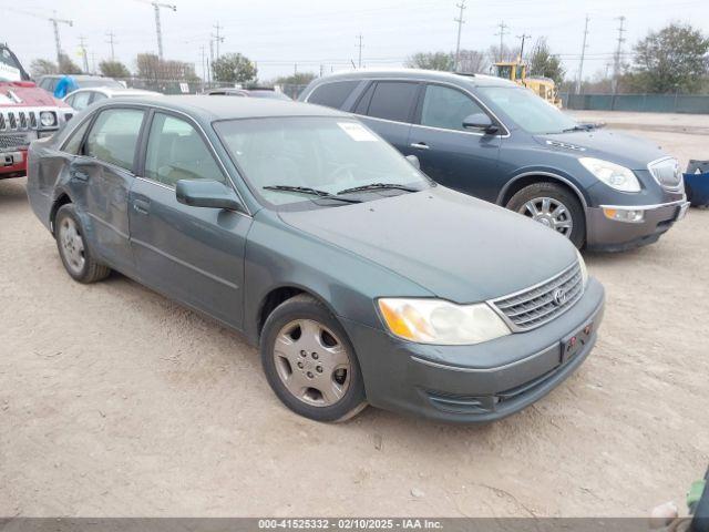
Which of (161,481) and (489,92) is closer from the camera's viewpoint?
(161,481)

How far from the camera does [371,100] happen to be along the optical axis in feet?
22.5

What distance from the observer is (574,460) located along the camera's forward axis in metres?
2.78

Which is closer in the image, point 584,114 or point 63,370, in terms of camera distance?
point 63,370

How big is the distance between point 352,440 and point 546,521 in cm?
97

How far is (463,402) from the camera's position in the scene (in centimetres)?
256

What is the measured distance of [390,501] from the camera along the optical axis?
2.49 m

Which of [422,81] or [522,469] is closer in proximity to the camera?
[522,469]

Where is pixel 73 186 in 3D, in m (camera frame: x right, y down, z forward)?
(-2.24, -0.63, 4.57)

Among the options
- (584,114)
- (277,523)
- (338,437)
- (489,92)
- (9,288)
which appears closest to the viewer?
(277,523)

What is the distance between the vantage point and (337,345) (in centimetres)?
284

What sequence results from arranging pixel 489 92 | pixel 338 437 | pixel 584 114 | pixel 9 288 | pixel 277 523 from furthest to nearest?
pixel 584 114 → pixel 489 92 → pixel 9 288 → pixel 338 437 → pixel 277 523

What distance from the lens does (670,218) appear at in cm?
563

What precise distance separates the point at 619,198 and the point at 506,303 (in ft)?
10.9

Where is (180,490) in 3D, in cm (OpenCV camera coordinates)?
(-77, 99, 253)

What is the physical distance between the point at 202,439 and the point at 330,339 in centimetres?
82

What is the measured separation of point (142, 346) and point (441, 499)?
7.49 feet

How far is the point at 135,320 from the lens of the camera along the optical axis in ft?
13.8

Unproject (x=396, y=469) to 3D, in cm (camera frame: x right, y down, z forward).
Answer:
(20, 96, 270)

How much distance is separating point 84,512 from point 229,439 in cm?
72

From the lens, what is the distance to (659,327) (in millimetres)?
4266

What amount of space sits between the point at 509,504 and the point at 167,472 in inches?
60.9

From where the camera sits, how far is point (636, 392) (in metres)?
3.38
